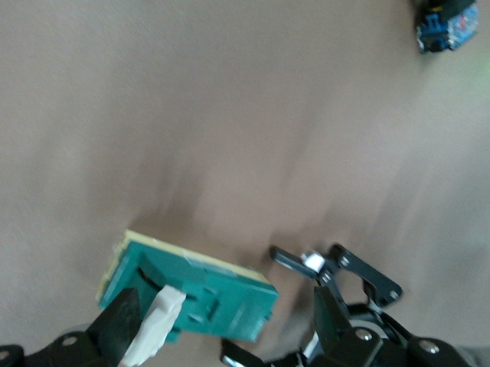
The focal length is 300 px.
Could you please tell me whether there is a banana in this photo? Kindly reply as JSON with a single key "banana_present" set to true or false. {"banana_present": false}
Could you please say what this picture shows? A black robotic gripper is beside a teal block-like object with a pale yellow edge, on a plain greyish-brown surface.
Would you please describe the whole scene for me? The view looks onto a plain, slightly shiny greyish-brown surface with soft shadows. Near the bottom, black gripper parts, one with a white tip, are around a teal object with a pale yellow edge. A small blue and black object sits near the top right corner.
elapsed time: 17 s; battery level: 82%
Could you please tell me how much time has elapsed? The elapsed time is 17 s.
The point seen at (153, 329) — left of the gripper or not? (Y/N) Y
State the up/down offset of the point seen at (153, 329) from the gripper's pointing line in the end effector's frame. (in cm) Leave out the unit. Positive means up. -0.6
